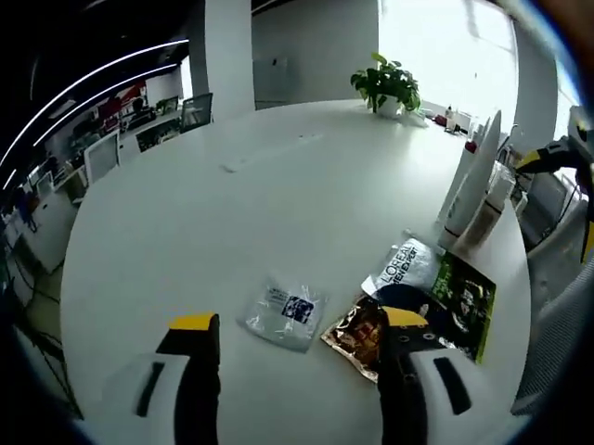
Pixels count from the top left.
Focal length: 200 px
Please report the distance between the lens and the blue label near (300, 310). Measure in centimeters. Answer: Its depth is about 15.8 centimetres.
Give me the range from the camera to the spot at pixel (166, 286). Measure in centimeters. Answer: Its depth is about 16.9 centimetres.
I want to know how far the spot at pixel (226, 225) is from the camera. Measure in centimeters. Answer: The depth is 24.1 centimetres.
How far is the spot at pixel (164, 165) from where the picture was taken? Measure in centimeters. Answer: Roughly 43.1 centimetres.
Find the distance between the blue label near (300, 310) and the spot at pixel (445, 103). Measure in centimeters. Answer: About 257.2 centimetres apart.
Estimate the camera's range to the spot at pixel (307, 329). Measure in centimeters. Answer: Estimated at 14.4 centimetres.
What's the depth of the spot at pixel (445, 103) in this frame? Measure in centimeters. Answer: The camera is 146.1 centimetres from the spot at pixel (445, 103).
